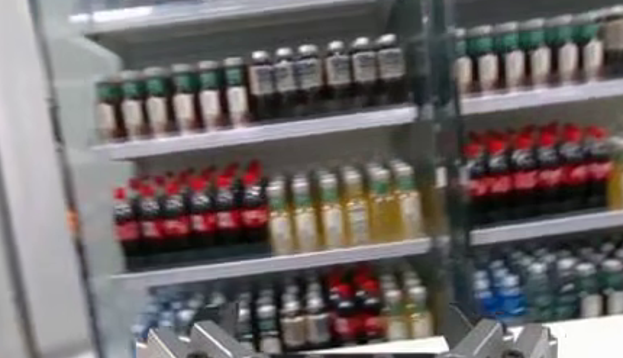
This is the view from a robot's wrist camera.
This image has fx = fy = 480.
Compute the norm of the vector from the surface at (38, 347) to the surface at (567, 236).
Around 2148 millimeters

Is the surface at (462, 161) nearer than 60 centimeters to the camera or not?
No

